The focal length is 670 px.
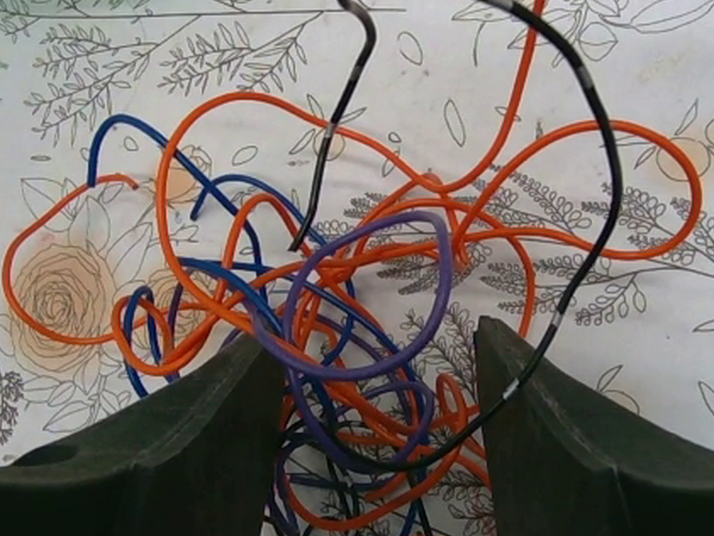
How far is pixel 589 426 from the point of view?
0.086m

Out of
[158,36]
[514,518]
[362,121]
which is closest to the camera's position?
[514,518]

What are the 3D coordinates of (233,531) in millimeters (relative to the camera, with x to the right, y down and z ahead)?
(-18, 39, 101)

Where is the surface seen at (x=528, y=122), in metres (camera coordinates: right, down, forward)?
(0.043, -0.036, 0.163)

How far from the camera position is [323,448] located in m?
0.153

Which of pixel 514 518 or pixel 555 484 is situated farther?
pixel 514 518

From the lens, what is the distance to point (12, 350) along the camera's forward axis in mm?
210

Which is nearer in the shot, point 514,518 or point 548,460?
point 548,460

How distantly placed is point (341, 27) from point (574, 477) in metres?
0.145

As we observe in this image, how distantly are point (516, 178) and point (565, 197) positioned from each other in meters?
0.013

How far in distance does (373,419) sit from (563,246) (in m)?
0.061

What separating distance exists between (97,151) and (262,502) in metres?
0.127

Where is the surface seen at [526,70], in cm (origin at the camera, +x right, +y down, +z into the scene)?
(4.3, -5.0, 16.4)

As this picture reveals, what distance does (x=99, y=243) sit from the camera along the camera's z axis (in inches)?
8.02

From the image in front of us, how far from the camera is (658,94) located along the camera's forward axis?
0.153m

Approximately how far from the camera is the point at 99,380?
0.651 ft

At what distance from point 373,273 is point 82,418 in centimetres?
9.8

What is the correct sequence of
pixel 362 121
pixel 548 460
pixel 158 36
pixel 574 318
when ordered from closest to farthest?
1. pixel 548 460
2. pixel 574 318
3. pixel 362 121
4. pixel 158 36

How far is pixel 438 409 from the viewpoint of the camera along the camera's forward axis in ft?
0.535

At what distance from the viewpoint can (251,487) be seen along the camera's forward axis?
114 millimetres

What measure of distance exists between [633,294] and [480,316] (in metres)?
0.035

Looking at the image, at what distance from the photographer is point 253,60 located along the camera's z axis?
0.630 feet

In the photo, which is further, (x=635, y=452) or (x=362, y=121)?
(x=362, y=121)
